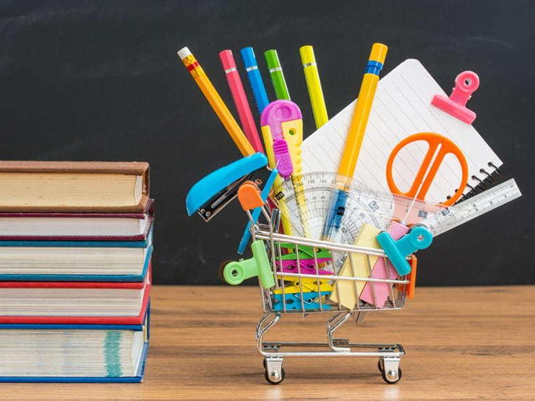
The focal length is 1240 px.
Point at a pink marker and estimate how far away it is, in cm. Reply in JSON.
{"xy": [240, 99], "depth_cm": 82.5}
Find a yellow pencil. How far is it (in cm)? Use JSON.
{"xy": [355, 138], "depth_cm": 79.8}
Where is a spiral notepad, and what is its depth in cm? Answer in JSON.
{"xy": [399, 124], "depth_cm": 80.9}
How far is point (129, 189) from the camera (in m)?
0.794
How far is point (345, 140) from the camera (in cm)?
80.6
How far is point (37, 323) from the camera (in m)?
0.796
